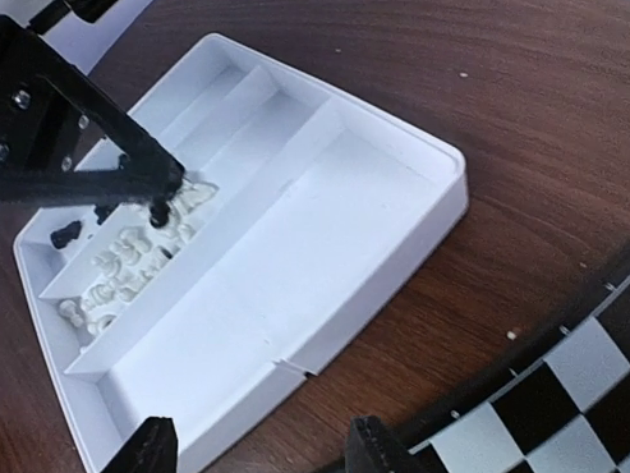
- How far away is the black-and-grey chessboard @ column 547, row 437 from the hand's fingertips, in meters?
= 0.140
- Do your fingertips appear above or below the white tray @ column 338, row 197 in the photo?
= Below
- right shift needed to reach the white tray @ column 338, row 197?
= Yes
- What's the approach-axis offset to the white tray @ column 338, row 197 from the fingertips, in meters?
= 0.187
